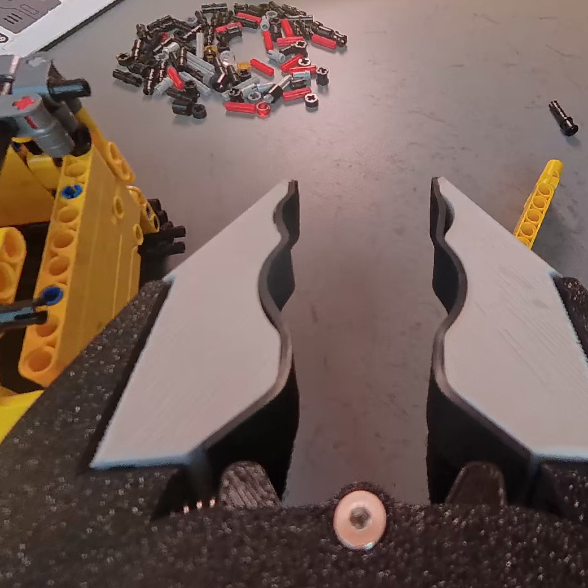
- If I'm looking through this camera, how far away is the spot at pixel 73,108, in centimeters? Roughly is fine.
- 13 cm.
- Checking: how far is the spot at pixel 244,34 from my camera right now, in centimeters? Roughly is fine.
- 27 cm.
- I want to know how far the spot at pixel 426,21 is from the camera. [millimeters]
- 267 mm.
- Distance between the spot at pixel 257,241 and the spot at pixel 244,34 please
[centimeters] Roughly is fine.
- 23 cm.
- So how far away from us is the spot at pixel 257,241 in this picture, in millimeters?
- 107 mm.
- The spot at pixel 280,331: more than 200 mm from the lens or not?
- No.
